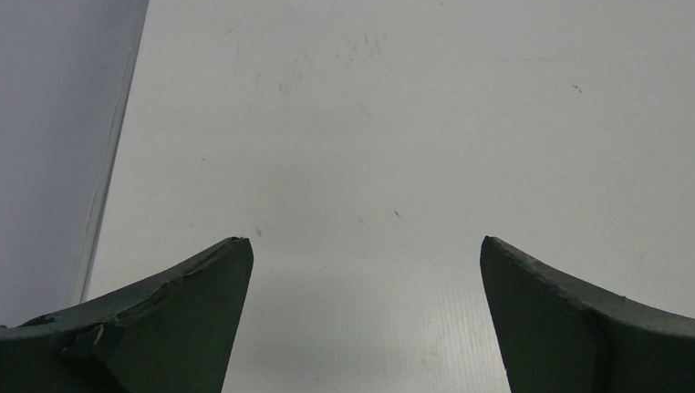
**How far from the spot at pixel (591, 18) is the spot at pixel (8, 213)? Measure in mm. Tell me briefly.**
That's roughly 612 millimeters.

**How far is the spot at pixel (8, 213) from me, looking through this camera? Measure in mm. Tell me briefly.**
Somewhere near 376 millimeters.

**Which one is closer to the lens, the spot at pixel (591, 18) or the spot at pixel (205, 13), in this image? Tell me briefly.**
The spot at pixel (591, 18) is closest.

